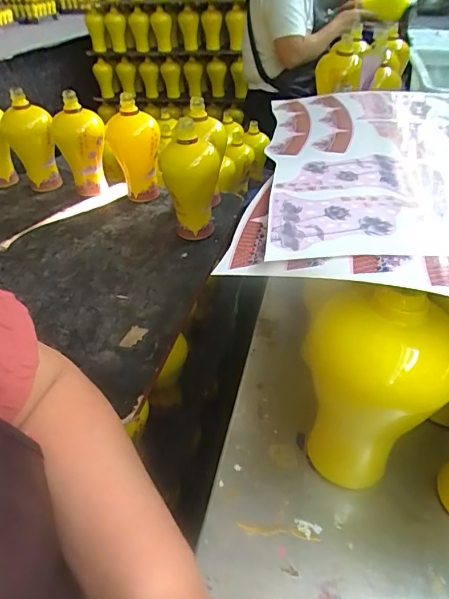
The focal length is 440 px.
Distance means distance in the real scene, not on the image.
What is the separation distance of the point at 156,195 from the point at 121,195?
0.277 ft

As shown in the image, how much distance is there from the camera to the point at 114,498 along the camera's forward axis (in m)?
0.272

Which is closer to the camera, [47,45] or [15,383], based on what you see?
[15,383]

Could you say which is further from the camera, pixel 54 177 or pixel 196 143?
pixel 54 177

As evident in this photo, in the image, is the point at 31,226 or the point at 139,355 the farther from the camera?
the point at 31,226

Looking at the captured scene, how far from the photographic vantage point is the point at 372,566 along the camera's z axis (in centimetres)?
33.9

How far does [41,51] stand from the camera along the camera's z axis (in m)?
1.808

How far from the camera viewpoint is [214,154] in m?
0.731

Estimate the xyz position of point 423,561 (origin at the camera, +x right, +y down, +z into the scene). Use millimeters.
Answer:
(154, 203, 344)

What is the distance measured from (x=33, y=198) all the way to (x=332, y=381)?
0.846 meters

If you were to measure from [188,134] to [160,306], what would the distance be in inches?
10.71

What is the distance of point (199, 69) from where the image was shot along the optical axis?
5.238ft

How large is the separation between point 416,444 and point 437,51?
0.652m

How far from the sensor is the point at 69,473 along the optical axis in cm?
28.1

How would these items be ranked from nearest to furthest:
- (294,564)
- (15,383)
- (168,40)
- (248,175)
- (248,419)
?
(15,383)
(294,564)
(248,419)
(248,175)
(168,40)

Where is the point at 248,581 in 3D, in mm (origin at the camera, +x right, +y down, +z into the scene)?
(18, 211, 331)

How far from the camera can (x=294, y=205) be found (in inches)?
14.14

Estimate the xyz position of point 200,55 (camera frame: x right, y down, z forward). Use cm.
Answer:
(-8.3, -83.8, 152.0)

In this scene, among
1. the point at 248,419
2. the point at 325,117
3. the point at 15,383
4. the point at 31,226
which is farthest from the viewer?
the point at 31,226

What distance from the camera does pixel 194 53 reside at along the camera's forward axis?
5.052 ft

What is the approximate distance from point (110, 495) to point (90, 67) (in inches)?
77.25

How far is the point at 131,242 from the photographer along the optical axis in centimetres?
82.6

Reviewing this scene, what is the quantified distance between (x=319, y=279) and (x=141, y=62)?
1727mm
